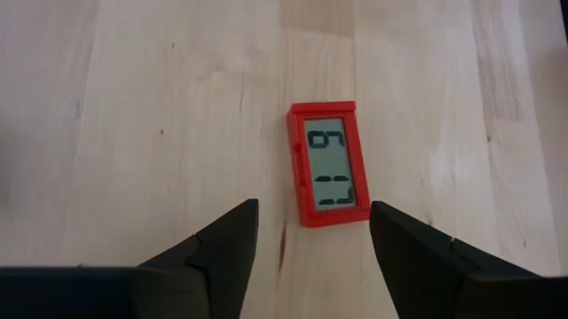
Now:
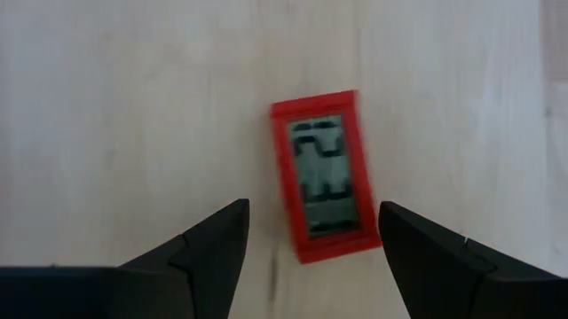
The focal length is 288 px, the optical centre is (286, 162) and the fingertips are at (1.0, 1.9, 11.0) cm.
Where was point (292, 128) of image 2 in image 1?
[307, 124]
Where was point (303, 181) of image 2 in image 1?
[313, 165]
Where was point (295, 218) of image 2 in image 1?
[307, 192]
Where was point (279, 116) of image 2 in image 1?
[297, 113]
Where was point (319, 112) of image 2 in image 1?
[327, 114]
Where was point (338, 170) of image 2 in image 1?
[340, 159]
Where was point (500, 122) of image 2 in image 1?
[456, 141]
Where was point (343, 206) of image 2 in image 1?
[343, 187]
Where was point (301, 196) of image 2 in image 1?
[311, 176]
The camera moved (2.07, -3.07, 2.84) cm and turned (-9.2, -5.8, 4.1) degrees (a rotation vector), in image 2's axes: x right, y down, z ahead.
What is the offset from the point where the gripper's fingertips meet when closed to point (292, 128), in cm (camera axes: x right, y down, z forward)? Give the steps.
Match in image 1: (307, 124)
Lens distortion: small
Corrected for the turn = (307, 124) rotated by (9.2, 5.8, -4.1) degrees = (333, 72)
Disparity in y = 72 - 128 = -56 px
Pixels from centre = 72 - 162 = -90 px
Depth = (focal length · move down - pixels from centre · move ahead) / disparity = (288 · (-3.07) - (-90) · 2.84) / (-56) = (-884.16 - (-255.6)) / (-56) = -628.56 / (-56) = 11.2 cm
Right of the camera = (x - centre x) · depth / focal length = (292 - 286) · 11.2 / 288 = 0.2 cm
Down from the camera = (y - centre y) · depth / focal length = (128 - 162) · 11.2 / 288 = -1.3 cm
Offset = (right, down, depth) - fingertips = (0.2, -1.3, 11.2) - (1.0, 1.9, 11.0) = (-0.8, -3.2, 0.2) cm
Would closing now pinch that exact spot? no
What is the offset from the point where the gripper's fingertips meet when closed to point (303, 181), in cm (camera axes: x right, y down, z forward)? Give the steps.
Match in image 1: (313, 165)
Lens distortion: small
Corrected for the turn = (313, 165) rotated by (9.2, 5.8, -4.1) degrees = (342, 115)
Disparity in y = 115 - 181 = -66 px
Pixels from centre = 115 - 162 = -47 px
Depth = (focal length · move down - pixels from centre · move ahead) / disparity = (288 · (-3.07) - (-47) · 2.84) / (-66) = (-884.16 - (-133.48)) / (-66) = -750.68 / (-66) = 11.4 cm
Right of the camera = (x - centre x) · depth / focal length = (303 - 286) · 11.4 / 288 = 0.7 cm
Down from the camera = (y - centre y) · depth / focal length = (181 - 162) · 11.4 / 288 = 0.8 cm
Offset = (right, down, depth) - fingertips = (0.7, 0.8, 11.4) - (1.0, 1.9, 11.0) = (-0.3, -1.1, 0.4) cm
Would closing now pinch that exact spot? maybe
